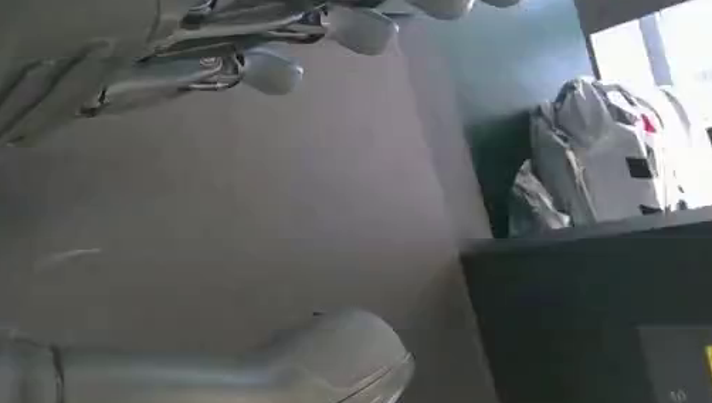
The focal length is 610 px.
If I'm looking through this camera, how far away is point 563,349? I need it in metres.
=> approx. 0.336 metres
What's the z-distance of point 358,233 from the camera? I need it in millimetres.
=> approx. 306 millimetres
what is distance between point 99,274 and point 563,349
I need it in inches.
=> approx. 9.8 inches
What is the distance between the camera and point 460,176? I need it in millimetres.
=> approx. 395 millimetres
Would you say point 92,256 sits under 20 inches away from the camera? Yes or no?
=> yes
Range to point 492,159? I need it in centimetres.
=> approx. 45.2 centimetres
